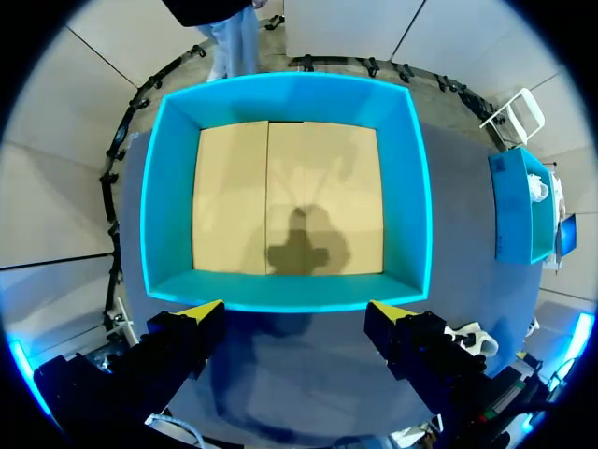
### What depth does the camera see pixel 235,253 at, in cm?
33.8

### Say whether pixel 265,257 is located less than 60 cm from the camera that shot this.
Yes

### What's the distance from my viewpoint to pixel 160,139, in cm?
21.8

